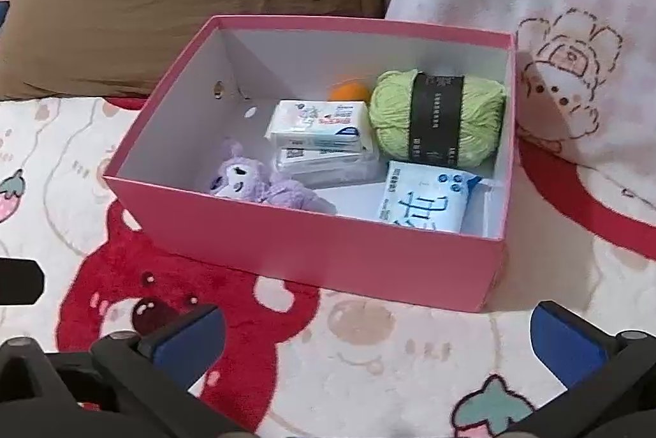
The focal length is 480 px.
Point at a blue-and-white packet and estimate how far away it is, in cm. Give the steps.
Position in the image: (426, 205)
Edges: (384, 190), (467, 204)
Apparent span = sqrt((467 - 384)**2 + (204 - 190)**2) = 84 px
Real span ~ 6.6 cm
Depth = focal length * real span / apparent span = 480 * 6.6 / 84 = 37.7 cm
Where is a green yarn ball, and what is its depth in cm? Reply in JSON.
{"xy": [438, 125], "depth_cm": 37.2}
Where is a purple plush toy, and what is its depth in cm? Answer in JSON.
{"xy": [263, 186], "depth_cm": 37.7}
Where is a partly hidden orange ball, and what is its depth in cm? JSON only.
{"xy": [349, 91], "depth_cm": 43.4}
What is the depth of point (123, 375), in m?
0.067
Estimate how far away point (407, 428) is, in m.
0.286
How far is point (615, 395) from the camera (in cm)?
6.3
